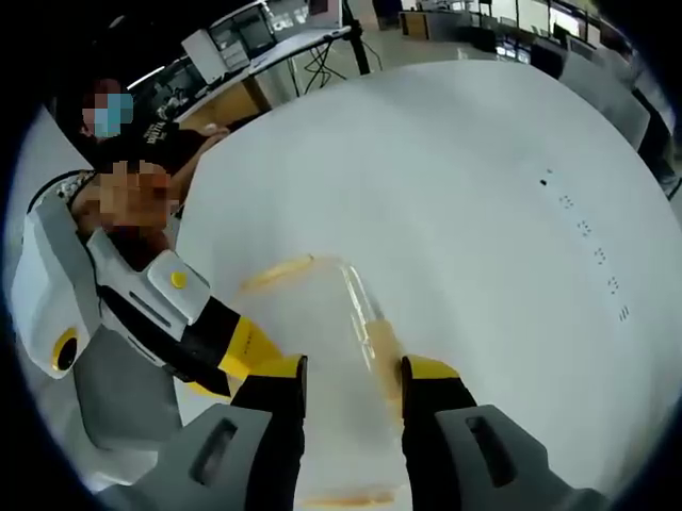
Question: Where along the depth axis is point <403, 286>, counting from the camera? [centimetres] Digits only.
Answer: 20.5

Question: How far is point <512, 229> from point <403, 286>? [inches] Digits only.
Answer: 5.5

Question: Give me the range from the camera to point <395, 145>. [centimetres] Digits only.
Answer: 28.9

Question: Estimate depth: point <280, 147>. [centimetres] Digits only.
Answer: 36.2

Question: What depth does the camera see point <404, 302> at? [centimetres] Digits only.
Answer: 19.8

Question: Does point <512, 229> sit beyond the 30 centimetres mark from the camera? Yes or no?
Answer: No.

